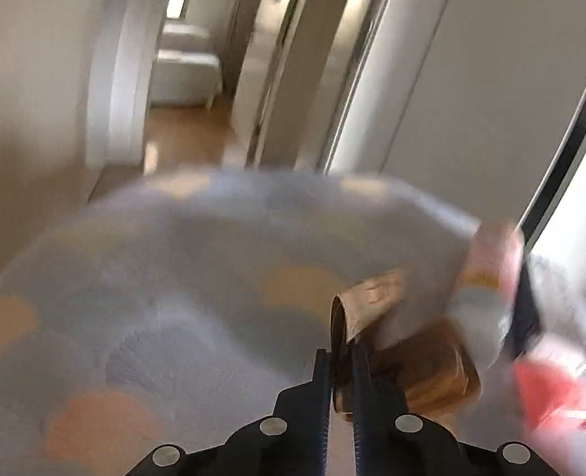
### What distance is point (x=426, y=405) from the camera at in inches? Tell me briefly.
Estimated at 4.6 inches.

### What distance is the pink bottle from the camera at in inches? Tell me briefly.
About 8.6 inches.

